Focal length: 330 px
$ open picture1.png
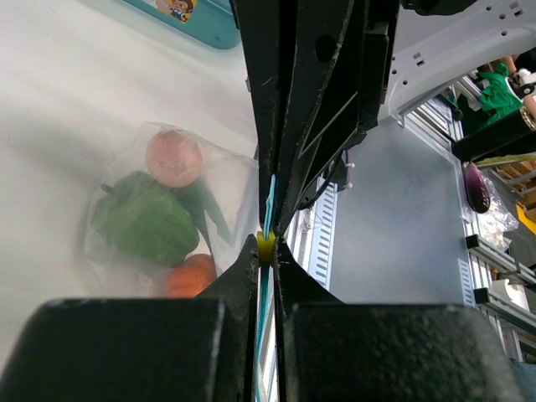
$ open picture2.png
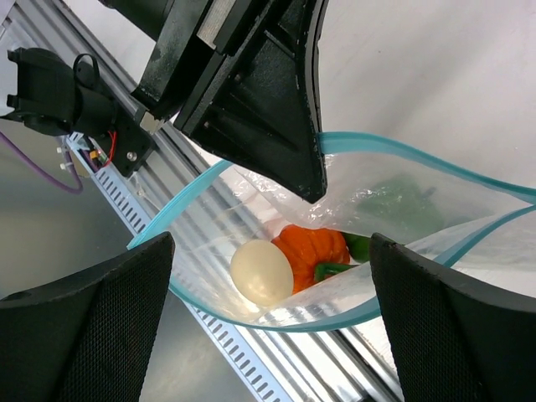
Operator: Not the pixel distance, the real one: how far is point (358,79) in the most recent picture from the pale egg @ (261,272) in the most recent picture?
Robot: roughly 251 millimetres
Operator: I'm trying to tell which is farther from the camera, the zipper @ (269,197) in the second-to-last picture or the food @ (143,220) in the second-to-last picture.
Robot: The food.
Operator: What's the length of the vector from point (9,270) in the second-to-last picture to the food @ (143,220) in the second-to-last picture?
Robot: Estimated: 117 millimetres.
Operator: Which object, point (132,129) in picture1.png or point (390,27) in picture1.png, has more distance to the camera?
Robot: Point (132,129) in picture1.png is the more distant one.
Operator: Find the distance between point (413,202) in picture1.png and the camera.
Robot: It's roughly 661 millimetres from the lens.
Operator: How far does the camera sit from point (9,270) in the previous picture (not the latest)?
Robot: That's 271 millimetres.
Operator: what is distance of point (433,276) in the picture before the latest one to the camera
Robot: Around 600 millimetres.
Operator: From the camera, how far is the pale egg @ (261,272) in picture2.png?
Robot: Estimated at 275 millimetres.
